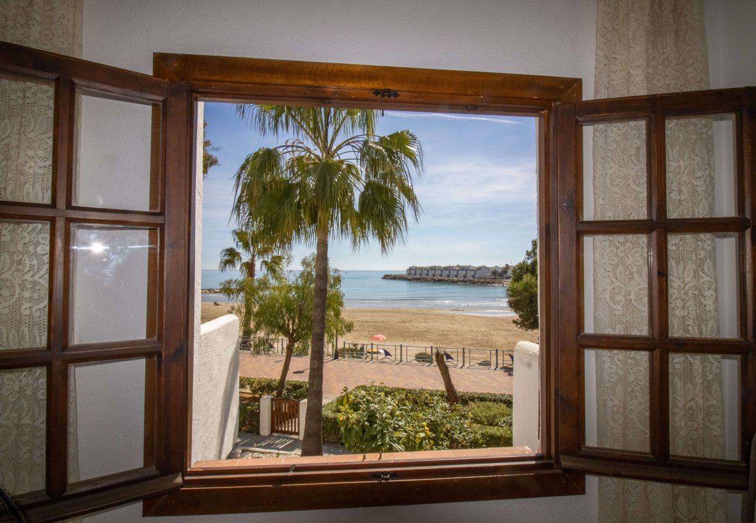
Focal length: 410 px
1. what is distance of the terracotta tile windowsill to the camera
In camera coordinates, the terracotta tile windowsill has a depth of 1.189 m.
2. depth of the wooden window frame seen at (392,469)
The wooden window frame seen at (392,469) is at a depth of 1.156 m.
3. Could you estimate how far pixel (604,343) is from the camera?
Pixel (604,343) has a depth from the camera of 1.107 m.
